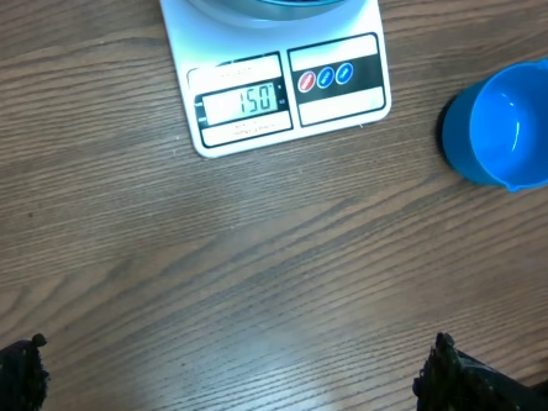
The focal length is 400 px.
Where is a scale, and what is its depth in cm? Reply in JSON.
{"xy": [284, 80], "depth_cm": 29.0}
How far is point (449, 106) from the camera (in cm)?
31.4
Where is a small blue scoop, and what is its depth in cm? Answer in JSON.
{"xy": [517, 130], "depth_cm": 32.6}
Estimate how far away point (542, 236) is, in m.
0.341
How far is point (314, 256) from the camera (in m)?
0.324
